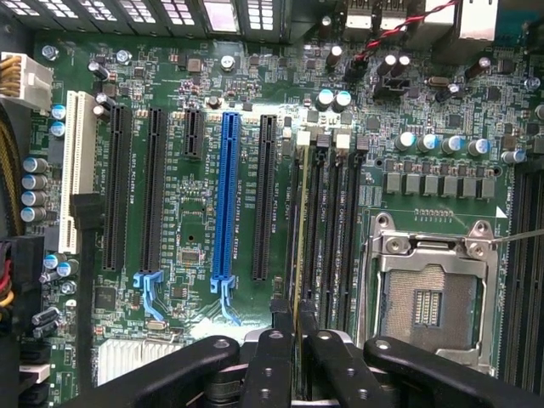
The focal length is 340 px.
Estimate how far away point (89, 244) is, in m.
0.175
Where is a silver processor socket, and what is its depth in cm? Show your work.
Location: (433, 297)
Endpoints: (366, 287), (496, 297)
Size in pixels = √((496 − 366)² + (297 − 287)²) = 130 px
True size ≈ 7.4 cm
Depth = focal length × true size / size in pixels = 340 × 7.4 / 130 = 19.4 cm
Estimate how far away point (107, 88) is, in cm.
18.7
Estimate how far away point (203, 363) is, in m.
0.090
